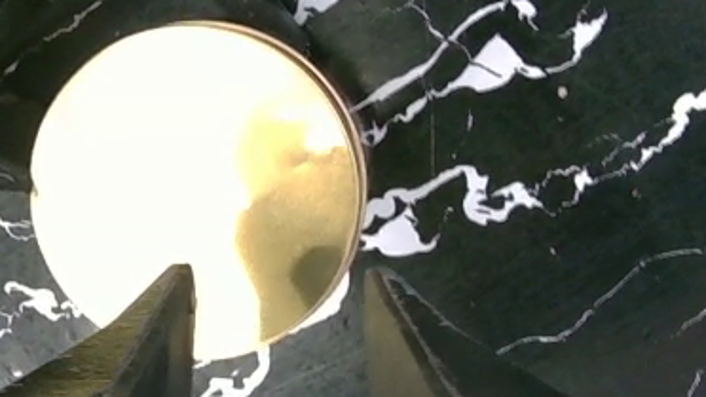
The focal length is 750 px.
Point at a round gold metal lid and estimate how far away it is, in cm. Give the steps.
Location: (198, 147)
Opposite edges: (41, 131), (358, 241)
Size in the image = √((358 - 41)² + (241 - 131)²) = 336 px
True size ≈ 8.3 cm
Depth = focal length · true size / size in the image = 750 · 8.3 / 336 = 18.5 cm
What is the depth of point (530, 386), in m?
0.09
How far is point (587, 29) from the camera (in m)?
0.23
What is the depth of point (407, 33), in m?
0.24
